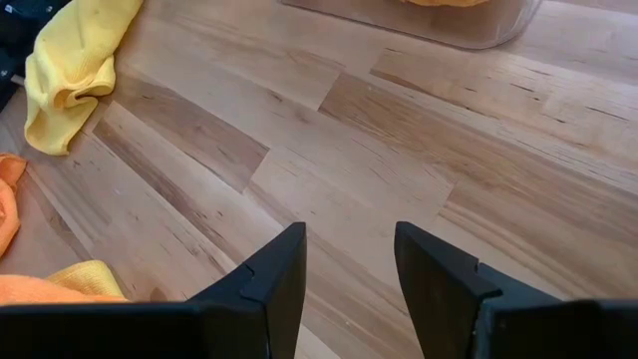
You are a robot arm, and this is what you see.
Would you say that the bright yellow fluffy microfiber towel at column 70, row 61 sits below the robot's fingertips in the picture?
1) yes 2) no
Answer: 2)
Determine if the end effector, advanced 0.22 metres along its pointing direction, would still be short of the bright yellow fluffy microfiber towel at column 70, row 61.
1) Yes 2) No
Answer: 1)
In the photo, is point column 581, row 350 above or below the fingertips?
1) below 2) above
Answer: 1)
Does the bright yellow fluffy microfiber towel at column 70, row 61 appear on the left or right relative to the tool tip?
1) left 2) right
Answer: 1)
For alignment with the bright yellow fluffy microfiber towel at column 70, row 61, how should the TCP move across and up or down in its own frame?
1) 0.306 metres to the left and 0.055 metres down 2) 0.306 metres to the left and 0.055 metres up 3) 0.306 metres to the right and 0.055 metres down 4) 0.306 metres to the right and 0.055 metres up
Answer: 2)
